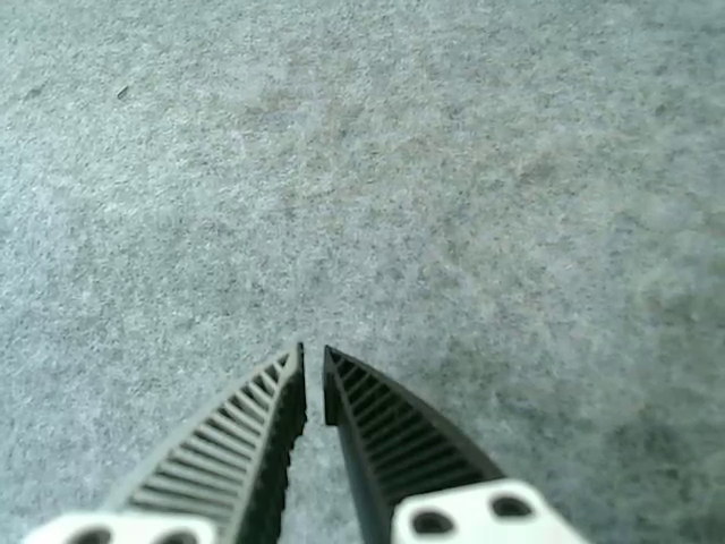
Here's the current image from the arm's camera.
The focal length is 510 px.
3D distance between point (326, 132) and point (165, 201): 6.7 cm.
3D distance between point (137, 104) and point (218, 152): 4.3 cm.
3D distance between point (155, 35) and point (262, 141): 7.3 cm.
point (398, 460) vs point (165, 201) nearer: Point (398, 460).
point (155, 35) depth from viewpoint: 22.1 cm.
